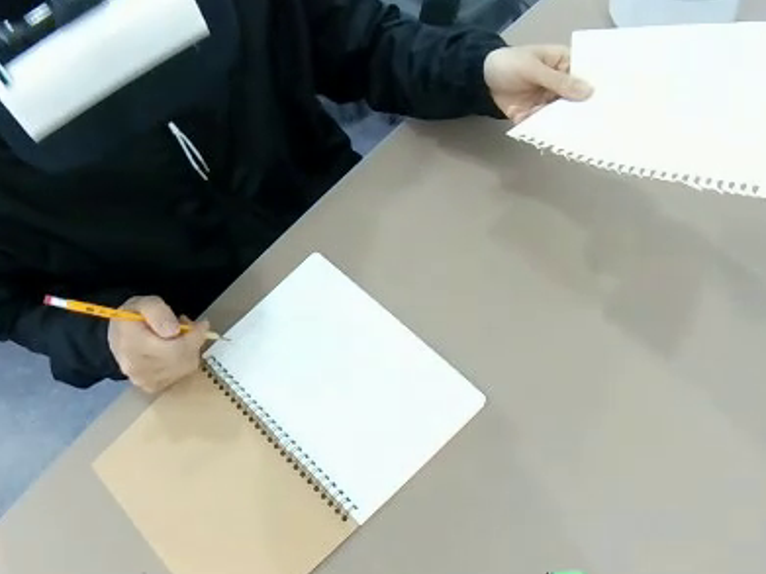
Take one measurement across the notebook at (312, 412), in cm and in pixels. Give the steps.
Actual size ≈ 28.0 cm
Opposite edges: (160, 556), (403, 326)
Apparent size = sqrt((403 - 160)^2 + (556 - 326)^2) = 335 px
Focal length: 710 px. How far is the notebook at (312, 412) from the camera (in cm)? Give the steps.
Depth = focal length * actual size / apparent size = 710 * 28.0 / 335 = 59.3 cm
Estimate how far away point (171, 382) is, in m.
0.62
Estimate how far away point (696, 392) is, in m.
0.50
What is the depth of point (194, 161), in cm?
59.8
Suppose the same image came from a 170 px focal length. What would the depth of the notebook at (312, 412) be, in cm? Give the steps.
Depth = focal length * actual size / apparent size = 170 * 28.0 / 335 = 14.2 cm
